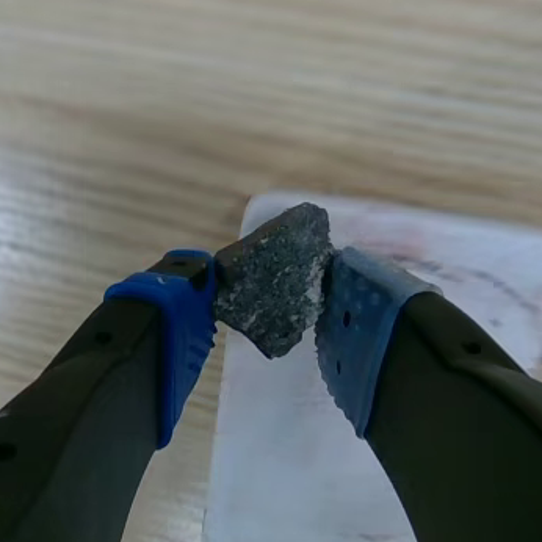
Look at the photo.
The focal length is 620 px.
I need to know which is nearer the camera, the white plate at pixel column 295, row 461 or the mineral. Answer in a sentence. The white plate at pixel column 295, row 461 and the mineral differ in depth, and the closer of them is the mineral.
Find the depth of the streak plate at pixel column 459, row 289. Answer in a sentence. Along the camera's viewing axis, the streak plate at pixel column 459, row 289 is 13.2 centimetres out.
Give me the width of the mineral, please. Answer in a sentence. The physical width of the mineral comes out to 2.3 centimetres.
